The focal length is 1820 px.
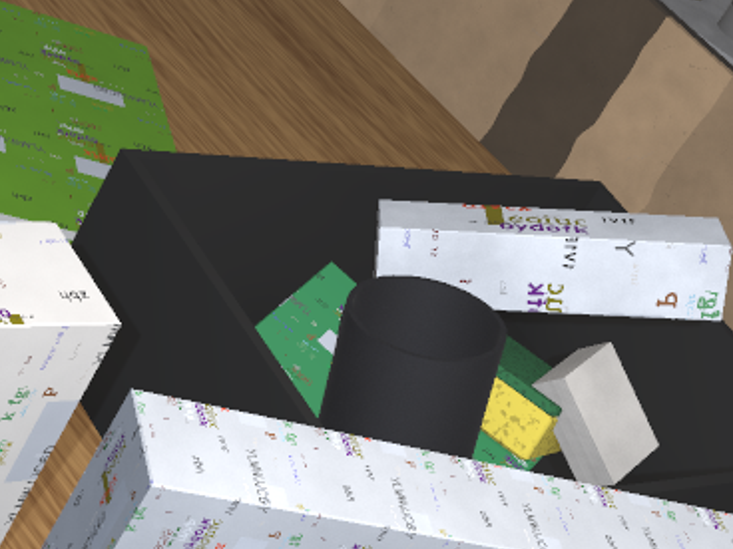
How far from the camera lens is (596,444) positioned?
3.081ft

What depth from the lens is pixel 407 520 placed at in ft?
2.254

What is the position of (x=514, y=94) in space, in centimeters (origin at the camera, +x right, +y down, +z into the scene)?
(13.1, -16.0, 160.3)

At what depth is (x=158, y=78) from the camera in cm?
126.7

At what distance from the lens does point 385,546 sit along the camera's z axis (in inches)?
26.96

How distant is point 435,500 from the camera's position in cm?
70.5

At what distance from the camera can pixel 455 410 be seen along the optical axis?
2.803 ft

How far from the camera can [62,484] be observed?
2.955 feet

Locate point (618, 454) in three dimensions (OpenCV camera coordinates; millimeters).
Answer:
(132, 95, 948)

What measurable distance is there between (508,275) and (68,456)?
0.256 metres

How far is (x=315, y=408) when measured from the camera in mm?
954

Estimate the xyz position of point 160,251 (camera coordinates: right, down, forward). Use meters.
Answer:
(-0.102, -0.011, 0.906)

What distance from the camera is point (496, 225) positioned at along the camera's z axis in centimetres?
99.6
